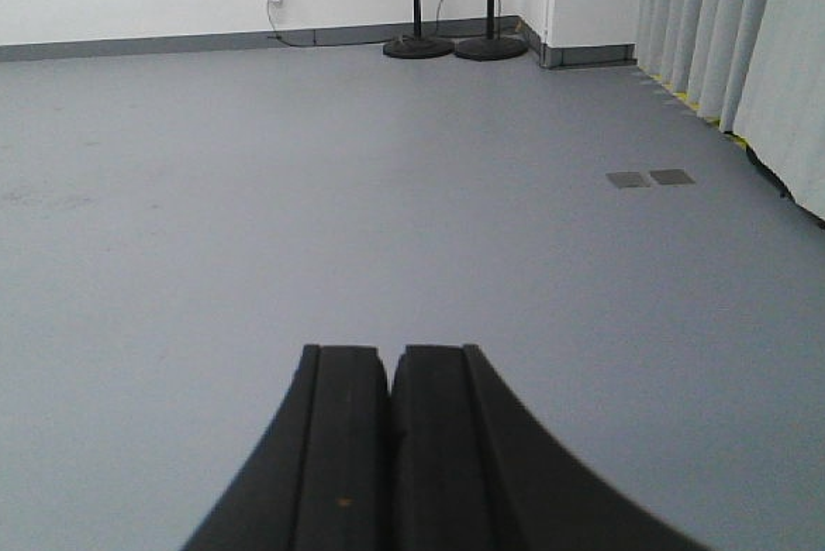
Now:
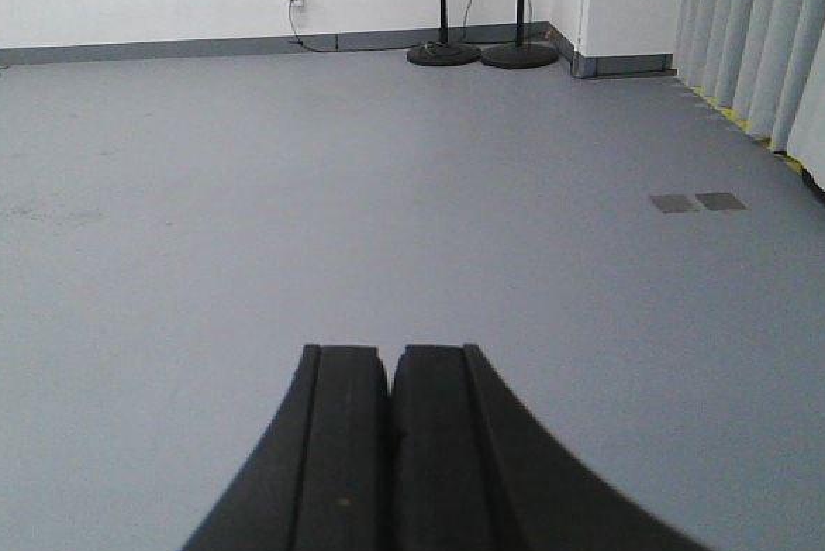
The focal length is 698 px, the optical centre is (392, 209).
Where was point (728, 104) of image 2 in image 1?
[683, 90]
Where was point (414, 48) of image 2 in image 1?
[390, 42]
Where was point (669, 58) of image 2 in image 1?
[630, 48]
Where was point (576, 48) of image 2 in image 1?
[543, 40]
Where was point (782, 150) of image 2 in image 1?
[729, 130]
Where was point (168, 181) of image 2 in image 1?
[152, 168]
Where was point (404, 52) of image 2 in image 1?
[380, 46]
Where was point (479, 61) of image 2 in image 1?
[452, 53]
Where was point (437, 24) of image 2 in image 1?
[410, 19]
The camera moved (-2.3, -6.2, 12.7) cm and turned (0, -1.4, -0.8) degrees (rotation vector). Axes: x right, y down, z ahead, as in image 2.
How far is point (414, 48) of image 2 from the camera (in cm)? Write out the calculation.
Same point in image 1: (390, 42)
Lens distortion: small
Without the rotation = (390, 42) rotated by (0, 1.4, 0.8) degrees = (409, 42)
Shift in y = 42 − 48 = -6 px, too small to triangulate
Estimated depth ≈ 365.4 cm
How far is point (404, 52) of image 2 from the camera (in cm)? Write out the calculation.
Same point in image 1: (380, 46)
Lens distortion: small
Without the rotation = (380, 46) rotated by (0, 1.4, 0.8) degrees = (399, 46)
Shift in y = 46 − 52 = -6 px, too small to triangulate
Estimated depth ≈ 373.1 cm
